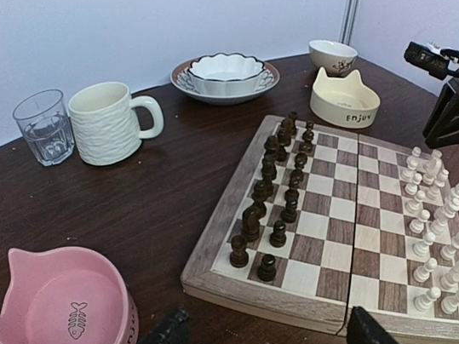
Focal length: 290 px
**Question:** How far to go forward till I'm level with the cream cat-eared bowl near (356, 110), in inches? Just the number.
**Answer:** 15.4

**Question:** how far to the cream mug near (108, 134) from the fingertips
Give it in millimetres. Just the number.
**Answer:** 330

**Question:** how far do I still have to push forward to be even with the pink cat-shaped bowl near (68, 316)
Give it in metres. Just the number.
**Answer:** 0.059

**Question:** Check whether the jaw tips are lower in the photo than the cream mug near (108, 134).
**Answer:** Yep

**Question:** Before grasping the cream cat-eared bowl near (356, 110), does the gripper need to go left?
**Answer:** Nope

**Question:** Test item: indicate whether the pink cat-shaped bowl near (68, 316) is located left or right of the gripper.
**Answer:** left

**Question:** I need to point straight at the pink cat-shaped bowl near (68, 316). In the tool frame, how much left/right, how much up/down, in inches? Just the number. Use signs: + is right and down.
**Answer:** -7.1, 4.4

